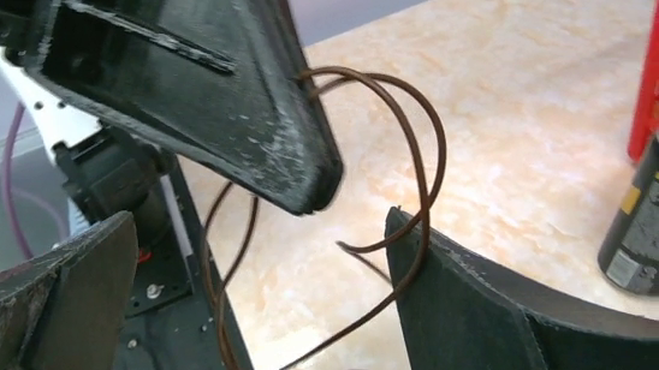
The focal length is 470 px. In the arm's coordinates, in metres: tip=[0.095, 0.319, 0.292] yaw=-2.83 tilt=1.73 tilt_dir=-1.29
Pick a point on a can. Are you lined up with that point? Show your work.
Can: pixel (628, 258)
Spot straight below the gripper: (262, 221)
Gap right in the picture ≈ 0.239 m
Gap up in the picture ≈ 0.119 m (measured parallel to the ground, though from here the point appears below the landing spot)
Picture right, in the arm's axes = (cos(yaw), sin(yaw)) = (cos(-2.83), sin(-2.83)) = (-0.952, -0.307)
Picture up, in the arm's axes = (-sin(yaw), cos(yaw)) = (0.307, -0.952)
Move = gap right × picture right + gap up × picture up = 0.239 × (-0.952, -0.307) + 0.119 × (0.307, -0.952) = (-0.191, -0.187) m
Target = tip + move = (0.095, 0.319) + (-0.191, -0.187) = (-0.096, 0.132) m
Distance to move = √((-0.191)² + (-0.187)²) = 0.267 m
Lined up (within 0.02 m)? 0.267 ≥ 0.02, so no
